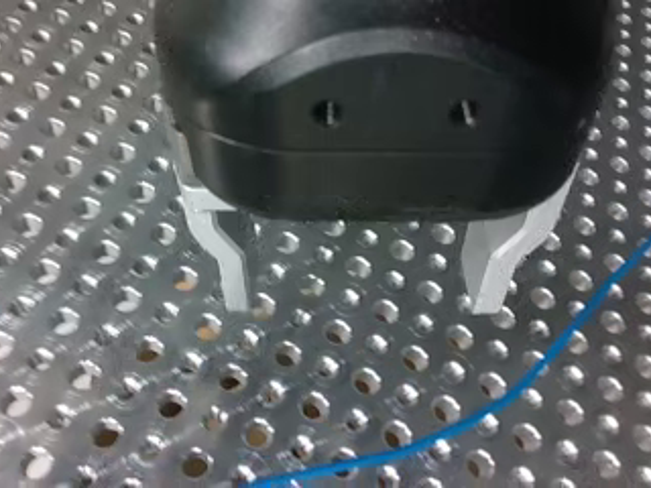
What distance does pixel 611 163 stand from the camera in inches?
11.34

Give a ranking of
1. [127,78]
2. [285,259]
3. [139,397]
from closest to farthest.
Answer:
[139,397] < [285,259] < [127,78]

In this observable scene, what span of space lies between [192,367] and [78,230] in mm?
65

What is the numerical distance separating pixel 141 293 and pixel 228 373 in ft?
0.13

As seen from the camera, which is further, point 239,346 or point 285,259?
point 285,259

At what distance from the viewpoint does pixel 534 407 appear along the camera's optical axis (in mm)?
212

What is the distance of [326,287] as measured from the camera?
0.729 ft

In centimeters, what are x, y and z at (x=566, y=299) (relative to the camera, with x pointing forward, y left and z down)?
(23.9, -9.3, 2.2)

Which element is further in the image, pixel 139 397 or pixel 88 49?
pixel 88 49

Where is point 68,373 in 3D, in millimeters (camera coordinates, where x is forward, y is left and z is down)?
(189, 79, 40)

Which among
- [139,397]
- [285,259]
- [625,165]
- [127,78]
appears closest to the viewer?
[139,397]

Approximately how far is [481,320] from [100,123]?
164 mm

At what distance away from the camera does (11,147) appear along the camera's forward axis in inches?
8.99

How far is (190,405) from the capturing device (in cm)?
19.1

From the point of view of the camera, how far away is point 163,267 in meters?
0.21

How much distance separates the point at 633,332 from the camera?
0.779ft

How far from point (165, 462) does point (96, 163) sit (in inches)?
4.50

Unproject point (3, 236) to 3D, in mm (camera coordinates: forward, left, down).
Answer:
(209, 109, -2)

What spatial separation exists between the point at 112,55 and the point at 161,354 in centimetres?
13.7

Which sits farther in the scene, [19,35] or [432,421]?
[19,35]

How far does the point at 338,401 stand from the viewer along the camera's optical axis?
0.20 metres

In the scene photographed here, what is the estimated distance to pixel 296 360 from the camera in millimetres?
205

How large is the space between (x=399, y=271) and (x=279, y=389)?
65mm
